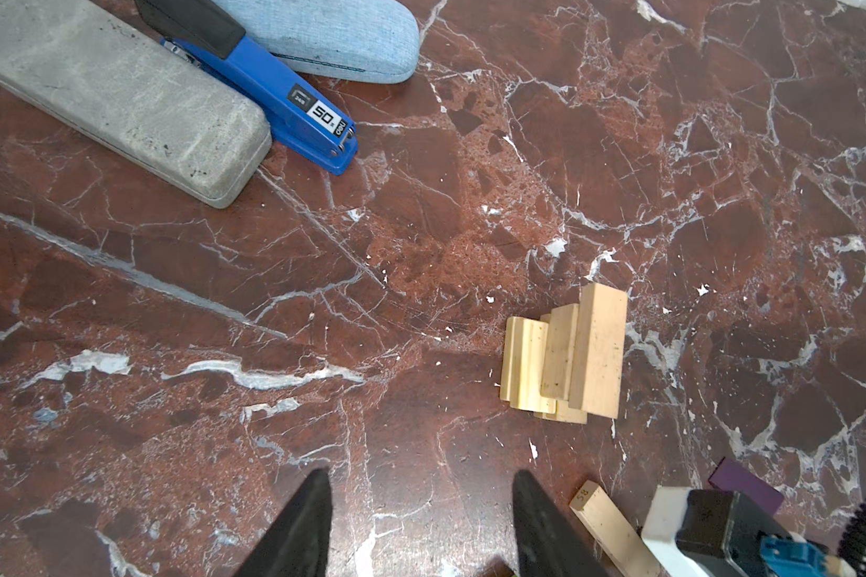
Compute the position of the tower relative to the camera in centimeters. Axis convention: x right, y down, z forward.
(9.2, 3.8, 23.2)
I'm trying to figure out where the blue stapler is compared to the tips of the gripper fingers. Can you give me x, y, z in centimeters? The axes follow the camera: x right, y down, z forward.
(-9.6, -17.1, 13.8)
